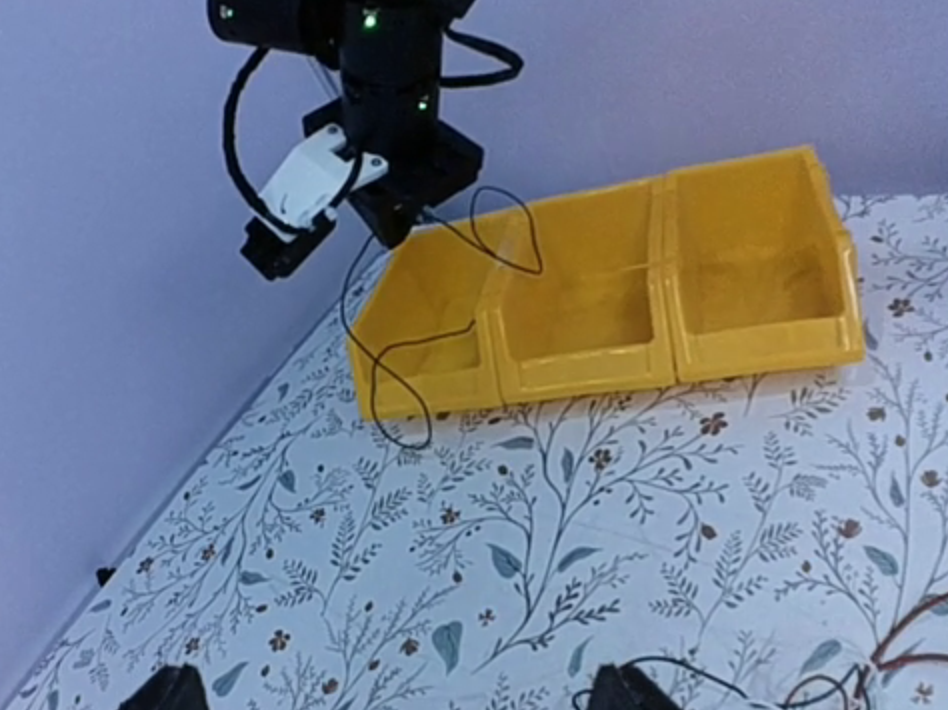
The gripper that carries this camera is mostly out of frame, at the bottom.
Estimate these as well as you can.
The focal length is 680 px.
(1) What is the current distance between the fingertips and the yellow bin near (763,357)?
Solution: Straight-line range from the fingertips to the yellow bin near (763,357): 35.4 cm.
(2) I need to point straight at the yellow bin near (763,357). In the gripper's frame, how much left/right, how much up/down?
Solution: The sideways and vertical offset from the gripper's axis to the yellow bin near (763,357) is 21.7 cm to the right and 7.1 cm down.
